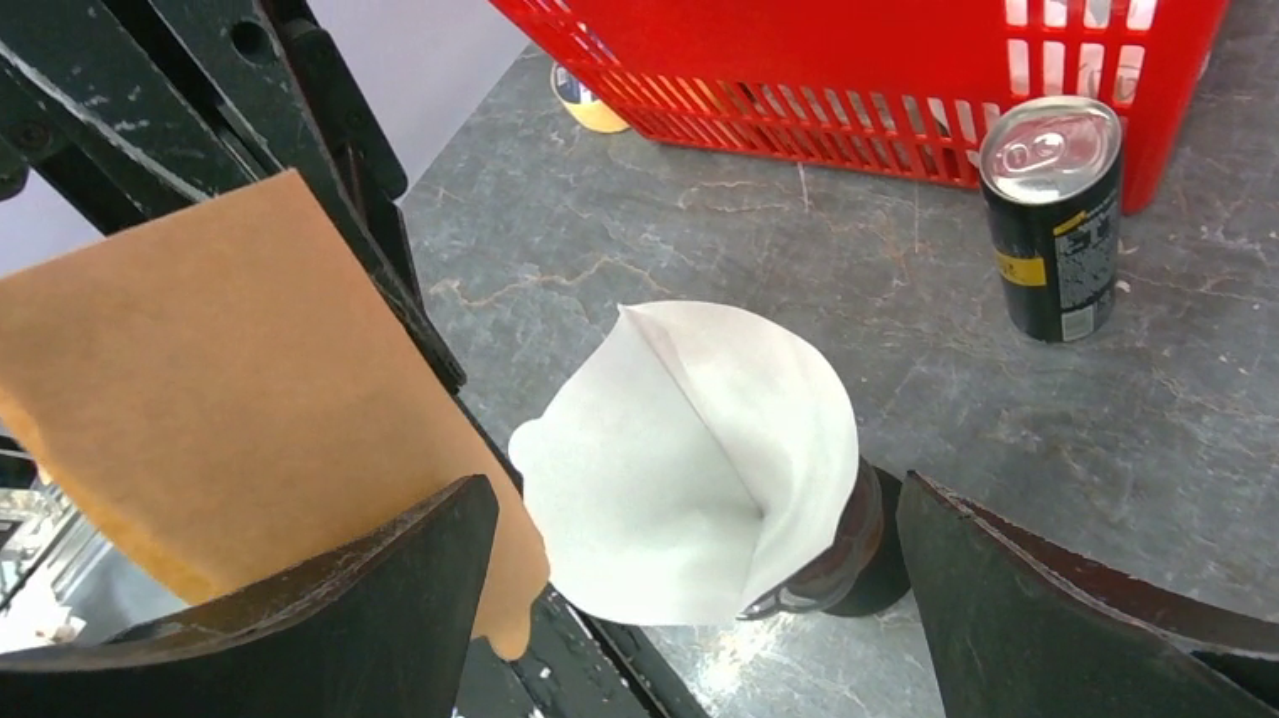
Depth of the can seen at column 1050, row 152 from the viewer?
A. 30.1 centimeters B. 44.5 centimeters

A

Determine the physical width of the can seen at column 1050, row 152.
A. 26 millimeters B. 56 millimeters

B

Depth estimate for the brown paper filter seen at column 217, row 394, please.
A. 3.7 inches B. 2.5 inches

A

